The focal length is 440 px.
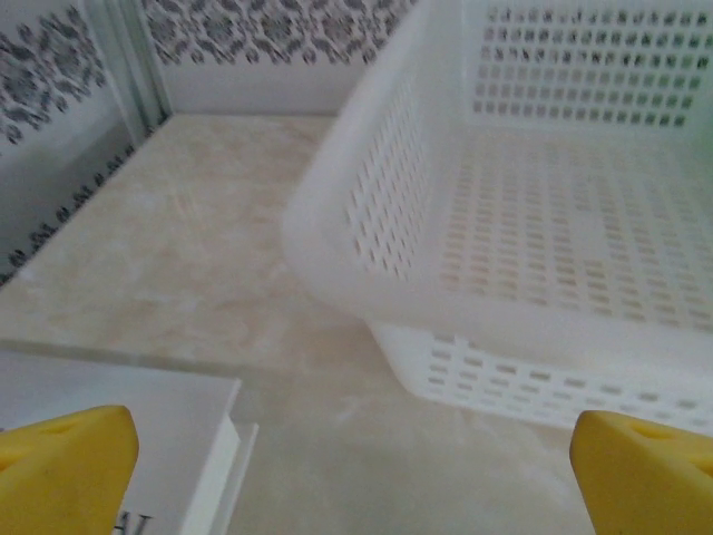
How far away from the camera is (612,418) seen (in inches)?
3.32

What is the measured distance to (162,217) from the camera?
31.7 cm

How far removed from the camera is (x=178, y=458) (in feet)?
0.48

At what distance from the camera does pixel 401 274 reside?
226 mm

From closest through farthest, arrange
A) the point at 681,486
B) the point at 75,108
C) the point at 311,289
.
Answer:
the point at 681,486
the point at 311,289
the point at 75,108

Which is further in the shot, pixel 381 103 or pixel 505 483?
pixel 381 103

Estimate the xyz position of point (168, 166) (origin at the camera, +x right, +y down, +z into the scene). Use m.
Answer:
(-0.153, -0.089, 0.371)

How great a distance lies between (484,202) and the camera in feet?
0.98

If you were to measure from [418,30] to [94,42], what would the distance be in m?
0.33

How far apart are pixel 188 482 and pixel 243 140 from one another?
1.053 ft

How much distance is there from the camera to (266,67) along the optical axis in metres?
0.45

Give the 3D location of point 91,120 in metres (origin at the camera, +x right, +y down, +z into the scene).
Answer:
(-0.249, -0.146, 0.420)

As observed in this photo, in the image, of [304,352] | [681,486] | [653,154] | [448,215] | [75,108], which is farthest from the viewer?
[75,108]

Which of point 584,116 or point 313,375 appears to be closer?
point 313,375

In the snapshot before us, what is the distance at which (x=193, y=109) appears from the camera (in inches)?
19.20

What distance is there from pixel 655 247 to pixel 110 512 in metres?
0.29

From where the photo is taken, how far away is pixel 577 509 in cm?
16.6

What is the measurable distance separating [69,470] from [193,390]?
0.09 meters

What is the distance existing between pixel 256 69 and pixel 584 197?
338 mm

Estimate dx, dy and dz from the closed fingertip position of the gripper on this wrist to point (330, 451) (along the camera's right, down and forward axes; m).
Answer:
(-0.009, 0.043, 0.093)

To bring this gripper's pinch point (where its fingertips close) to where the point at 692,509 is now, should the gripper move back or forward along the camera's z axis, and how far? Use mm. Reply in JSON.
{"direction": "back", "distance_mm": 30}

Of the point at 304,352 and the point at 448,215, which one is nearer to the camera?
the point at 304,352

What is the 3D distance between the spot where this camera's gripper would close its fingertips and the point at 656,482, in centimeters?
5.4

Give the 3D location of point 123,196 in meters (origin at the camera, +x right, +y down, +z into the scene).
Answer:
(-0.177, -0.058, 0.342)

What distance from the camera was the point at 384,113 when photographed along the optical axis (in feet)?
0.69

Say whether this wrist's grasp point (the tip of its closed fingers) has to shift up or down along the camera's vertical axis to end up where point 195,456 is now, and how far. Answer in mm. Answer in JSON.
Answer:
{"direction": "down", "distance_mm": 28}

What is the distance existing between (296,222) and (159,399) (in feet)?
0.29
